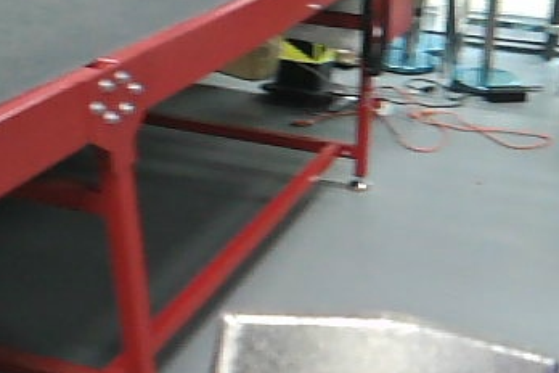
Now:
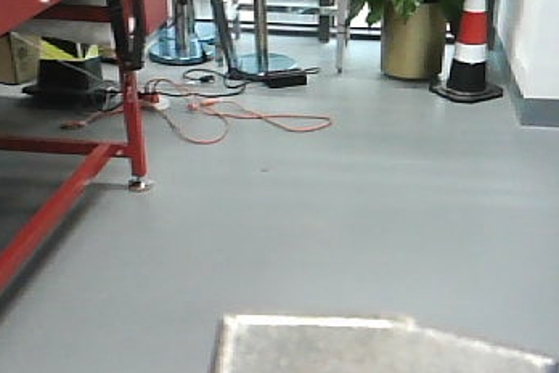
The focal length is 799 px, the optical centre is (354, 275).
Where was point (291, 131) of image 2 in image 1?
[507, 147]
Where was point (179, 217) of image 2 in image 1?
[392, 218]
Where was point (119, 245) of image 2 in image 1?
[336, 237]
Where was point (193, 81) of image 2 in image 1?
[415, 90]
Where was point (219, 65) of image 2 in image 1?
[441, 76]
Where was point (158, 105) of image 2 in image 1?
[380, 110]
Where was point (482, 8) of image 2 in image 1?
out of view
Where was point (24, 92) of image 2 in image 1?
[263, 88]
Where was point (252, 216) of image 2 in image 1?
[463, 225]
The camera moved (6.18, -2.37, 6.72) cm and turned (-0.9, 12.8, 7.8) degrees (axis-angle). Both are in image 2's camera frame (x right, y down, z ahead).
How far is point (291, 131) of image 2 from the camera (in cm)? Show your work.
Match in image 1: (507, 147)
Lens distortion: small
Corrected for the turn = (507, 147) rotated by (0.9, -12.8, -7.8) degrees = (308, 129)
Disparity in x = 308 − 291 = 17 px
Pixels from centre = 308 − 354 = -46 px
Depth = (focal length × move right − pixels from centre × move ahead) ÷ disparity = (799 × 6.18 − (-46) × 6.72) ÷ 17 = (4937.82 − (-309.12)) ÷ 17 = 5246.94 ÷ 17 = 308.6 cm
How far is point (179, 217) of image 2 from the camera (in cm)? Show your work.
Match in image 1: (392, 218)
Lens distortion: small
Corrected for the turn = (392, 218) rotated by (0.9, -12.8, -7.8) degrees = (203, 212)
Disparity in x = 203 − 179 = 24 px
Pixels from centre = 203 − 354 = -151 px
Depth = (focal length × move right − pixels from centre × move ahead) ÷ disparity = (799 × 6.18 − (-151) × 6.72) ÷ 24 = (4937.82 − (-1014.72)) ÷ 24 = 5952.54 ÷ 24 = 248.0 cm
